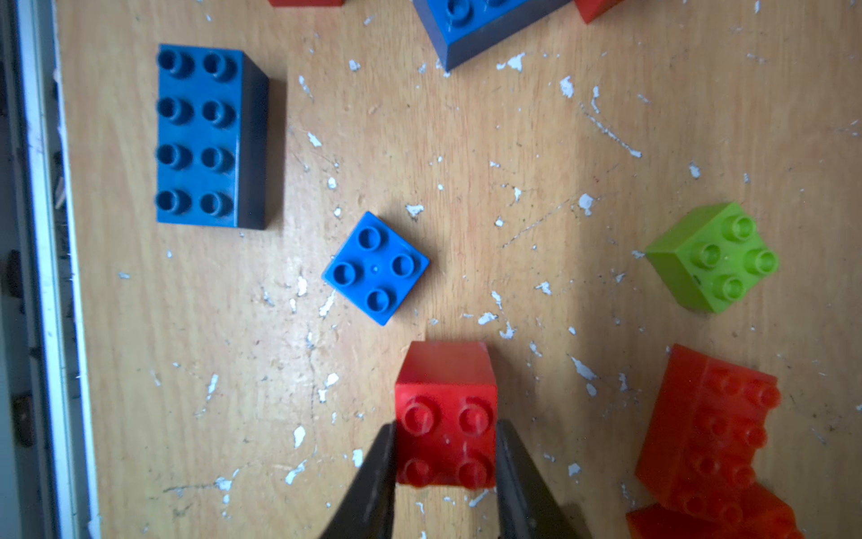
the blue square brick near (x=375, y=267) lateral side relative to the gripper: Left.
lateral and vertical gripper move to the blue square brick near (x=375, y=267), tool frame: Left by 1.0 inches; up by 1.4 inches.
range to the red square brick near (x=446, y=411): 3.5 inches.
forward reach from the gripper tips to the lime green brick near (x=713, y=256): 1.9 inches.
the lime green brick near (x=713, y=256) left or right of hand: Right.
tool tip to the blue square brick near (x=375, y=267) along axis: 1.7 inches.
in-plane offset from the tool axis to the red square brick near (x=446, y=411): Right by 0.1 inches; up by 0.5 inches.
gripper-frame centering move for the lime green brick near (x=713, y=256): Right by 4.3 inches; up by 1.5 inches.
